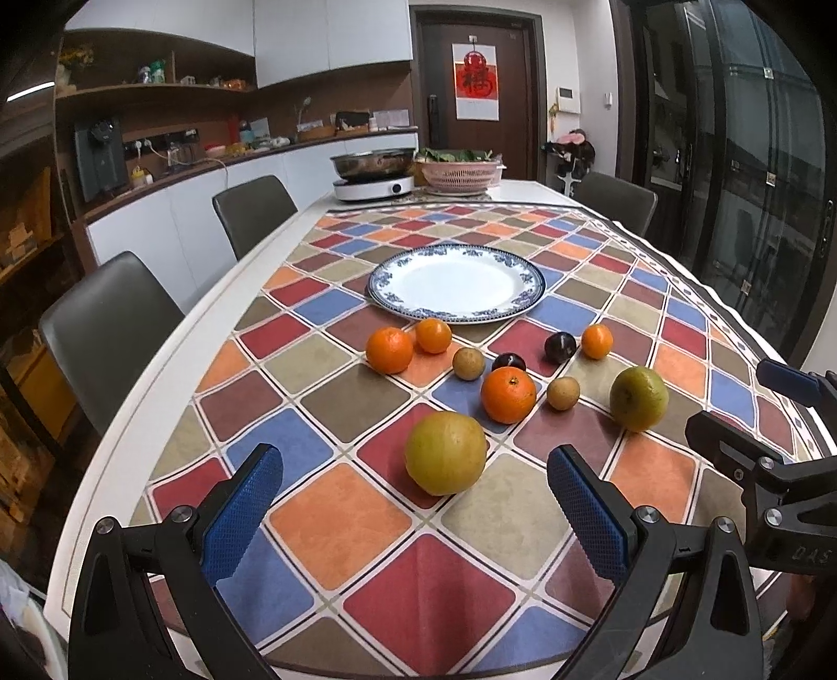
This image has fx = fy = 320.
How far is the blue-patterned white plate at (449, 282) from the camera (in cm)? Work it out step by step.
Physical size ≈ 21.6 cm
Edge pixels: (368, 279), (545, 288)
Apparent size = √((545 − 368)² + (288 − 279)²) = 177 px
Depth = focal length × physical size ÷ apparent size = 320 × 21.6 ÷ 177 = 39.1 cm
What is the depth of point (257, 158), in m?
1.358
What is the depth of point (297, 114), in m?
1.688
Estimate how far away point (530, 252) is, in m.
0.477
